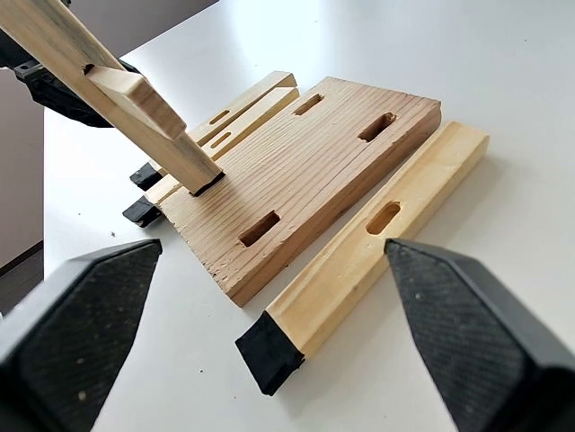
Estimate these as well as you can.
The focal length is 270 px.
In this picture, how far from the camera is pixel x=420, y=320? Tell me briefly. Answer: Around 0.078 m.
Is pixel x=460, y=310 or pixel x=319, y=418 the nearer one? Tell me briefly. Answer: Closer: pixel x=460, y=310
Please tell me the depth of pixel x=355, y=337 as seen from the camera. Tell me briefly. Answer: About 0.167 m.
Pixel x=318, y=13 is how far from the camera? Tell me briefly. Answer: Depth: 0.473 m.
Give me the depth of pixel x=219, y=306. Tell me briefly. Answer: Around 0.207 m.
